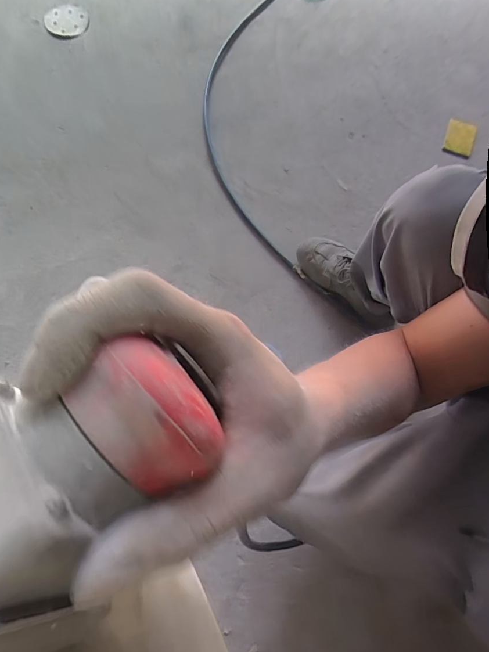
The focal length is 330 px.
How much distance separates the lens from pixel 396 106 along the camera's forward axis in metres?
0.884

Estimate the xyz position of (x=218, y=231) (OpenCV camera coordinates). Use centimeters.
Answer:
(-6.0, -21.9, 76.4)

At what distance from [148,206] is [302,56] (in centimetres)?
61.2

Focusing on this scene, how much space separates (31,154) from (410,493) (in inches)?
39.31

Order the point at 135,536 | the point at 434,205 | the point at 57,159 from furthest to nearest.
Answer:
the point at 57,159 > the point at 434,205 > the point at 135,536

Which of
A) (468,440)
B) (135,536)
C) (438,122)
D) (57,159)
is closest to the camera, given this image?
(135,536)

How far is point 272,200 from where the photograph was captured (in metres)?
0.812

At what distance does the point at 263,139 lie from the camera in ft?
2.739

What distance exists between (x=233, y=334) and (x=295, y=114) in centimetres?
92.6

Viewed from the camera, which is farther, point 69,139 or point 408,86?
point 408,86

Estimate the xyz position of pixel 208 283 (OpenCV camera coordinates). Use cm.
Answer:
(-7.9, -9.3, 72.2)

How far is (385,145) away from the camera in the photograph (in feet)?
2.764

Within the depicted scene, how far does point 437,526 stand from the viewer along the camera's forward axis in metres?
0.378

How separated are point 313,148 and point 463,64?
1.748ft

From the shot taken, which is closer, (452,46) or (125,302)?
(125,302)

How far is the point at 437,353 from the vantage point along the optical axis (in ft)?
0.999

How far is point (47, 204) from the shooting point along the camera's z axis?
2.457 feet

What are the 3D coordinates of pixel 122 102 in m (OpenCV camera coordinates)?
(-0.336, -0.618, 0.907)

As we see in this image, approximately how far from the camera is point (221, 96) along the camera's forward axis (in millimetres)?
844

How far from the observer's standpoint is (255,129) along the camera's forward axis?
2.731 feet

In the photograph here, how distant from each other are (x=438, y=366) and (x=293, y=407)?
9.26 inches

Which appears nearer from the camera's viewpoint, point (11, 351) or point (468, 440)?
point (468, 440)

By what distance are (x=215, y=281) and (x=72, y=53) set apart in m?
0.680
